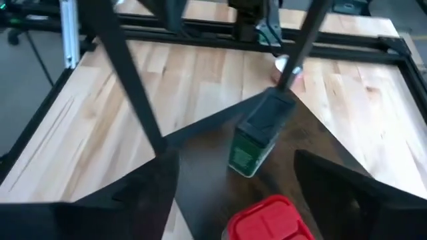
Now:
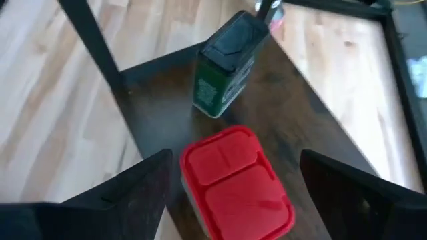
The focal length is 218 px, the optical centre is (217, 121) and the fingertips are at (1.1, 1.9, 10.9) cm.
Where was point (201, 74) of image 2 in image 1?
[237, 143]
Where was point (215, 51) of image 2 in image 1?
[250, 127]
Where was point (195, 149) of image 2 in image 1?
[240, 219]
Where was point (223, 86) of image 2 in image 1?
[257, 154]
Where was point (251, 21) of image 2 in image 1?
[278, 96]
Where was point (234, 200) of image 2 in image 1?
out of view
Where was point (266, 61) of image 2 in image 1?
[292, 119]
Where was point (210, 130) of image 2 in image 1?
[246, 188]
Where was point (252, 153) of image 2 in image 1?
[293, 223]
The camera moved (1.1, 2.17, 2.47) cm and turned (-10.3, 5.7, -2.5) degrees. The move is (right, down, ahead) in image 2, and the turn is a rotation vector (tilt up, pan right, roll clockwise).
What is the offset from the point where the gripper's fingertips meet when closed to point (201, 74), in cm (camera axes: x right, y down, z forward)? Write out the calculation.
Same point in image 1: (237, 143)
Lens distortion: small
With the camera's turn undone = (237, 143) rotated by (10.3, -5.7, 2.5) degrees = (215, 104)
Disparity in y = 104 - 74 = 30 px
Pixels from centre = 104 - 121 = -17 px
Depth = (focal length × move down - pixels from centre × move ahead) / disparity = (218 × 2.17 - (-17) × 2.47) / 30 = (473.06 - (-41.99)) / 30 = 515.05 / 30 = 17.2 cm
Right of the camera = (x - centre x) × depth / focal length = (201 - 217) × 17.2 / 218 = -1.3 cm
Down from the camera = (y - centre y) × depth / focal length = (74 - 121) × 17.2 / 218 = -3.7 cm
From the fingertips = (right, down, depth) - fingertips = (-1.3, -3.7, 17.2) - (1.1, 1.9, 10.9) = (-2.4, -5.6, 6.3) cm
Would the fingertips close on that exact spot? no
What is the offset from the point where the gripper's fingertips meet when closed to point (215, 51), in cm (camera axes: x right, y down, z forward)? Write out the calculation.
Same point in image 1: (250, 127)
Lens distortion: small
With the camera's turn undone = (250, 127) rotated by (10.3, -5.7, 2.5) degrees = (229, 89)
Disparity in y = 89 - 51 = 38 px
Pixels from centre = 89 - 121 = -32 px
Depth = (focal length × move down - pixels from centre × move ahead) / disparity = (218 × 2.17 - (-32) × 2.47) / 38 = (473.06 - (-79.04)) / 38 = 552.1 / 38 = 14.5 cm
Right of the camera = (x - centre x) × depth / focal length = (215 - 217) × 14.5 / 218 = -0.1 cm
Down from the camera = (y - centre y) × depth / focal length = (51 - 121) × 14.5 / 218 = -4.7 cm
From the fingertips = (right, down, depth) - fingertips = (-0.1, -4.7, 14.5) - (1.1, 1.9, 10.9) = (-1.2, -6.6, 3.6) cm
Would the fingertips close on that exact spot? no
